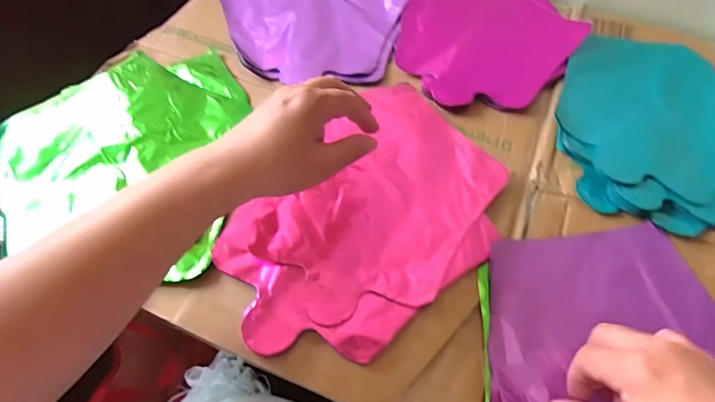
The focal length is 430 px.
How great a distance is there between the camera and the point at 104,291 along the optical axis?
259 millimetres

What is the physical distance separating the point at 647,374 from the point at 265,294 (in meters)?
0.26

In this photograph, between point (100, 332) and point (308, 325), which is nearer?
point (100, 332)

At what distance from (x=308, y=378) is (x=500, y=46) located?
1.359ft

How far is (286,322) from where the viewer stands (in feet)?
1.12

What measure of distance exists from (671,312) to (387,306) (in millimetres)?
233

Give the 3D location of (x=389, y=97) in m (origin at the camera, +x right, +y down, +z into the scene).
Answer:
(0.036, -0.114, 0.466)

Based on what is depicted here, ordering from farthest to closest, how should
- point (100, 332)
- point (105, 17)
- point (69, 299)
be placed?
point (105, 17) > point (100, 332) > point (69, 299)

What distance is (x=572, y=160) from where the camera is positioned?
0.43 metres

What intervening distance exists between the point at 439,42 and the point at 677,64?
0.29 meters

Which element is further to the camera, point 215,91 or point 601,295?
point 215,91

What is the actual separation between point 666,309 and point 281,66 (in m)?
0.44

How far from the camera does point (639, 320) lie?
344 mm

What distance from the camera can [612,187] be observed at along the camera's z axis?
0.40m

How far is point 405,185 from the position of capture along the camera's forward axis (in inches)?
16.07

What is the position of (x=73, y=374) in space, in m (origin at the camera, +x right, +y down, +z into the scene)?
(-0.167, 0.102, 0.269)

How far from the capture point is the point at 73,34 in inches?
41.49

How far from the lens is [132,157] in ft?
1.43

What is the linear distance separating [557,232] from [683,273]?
0.11 metres

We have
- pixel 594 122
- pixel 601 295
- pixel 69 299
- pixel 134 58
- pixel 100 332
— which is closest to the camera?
pixel 69 299

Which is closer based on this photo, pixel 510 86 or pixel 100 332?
pixel 100 332

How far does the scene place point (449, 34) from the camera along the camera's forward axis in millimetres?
515

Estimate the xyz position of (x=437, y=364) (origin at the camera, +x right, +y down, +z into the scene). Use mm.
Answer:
(63, 126, 335)
